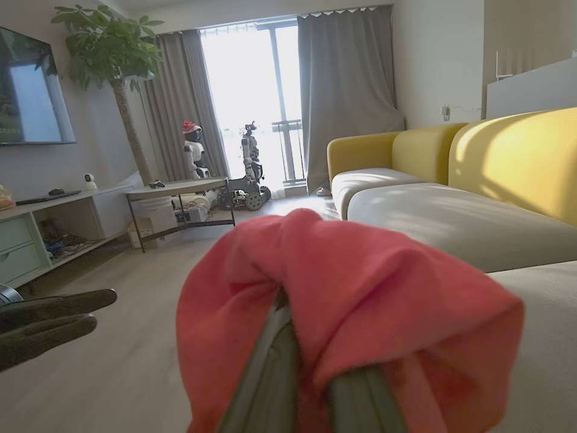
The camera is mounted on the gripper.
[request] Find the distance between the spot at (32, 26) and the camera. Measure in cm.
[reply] 223.3 cm
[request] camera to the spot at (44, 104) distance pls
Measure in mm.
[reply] 2214 mm
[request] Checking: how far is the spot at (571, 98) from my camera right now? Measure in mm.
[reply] 1110 mm
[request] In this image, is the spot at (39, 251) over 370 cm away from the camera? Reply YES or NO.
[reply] NO
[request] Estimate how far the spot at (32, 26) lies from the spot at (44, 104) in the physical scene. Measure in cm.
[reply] 60.4 cm
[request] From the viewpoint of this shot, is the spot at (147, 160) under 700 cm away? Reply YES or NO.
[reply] YES
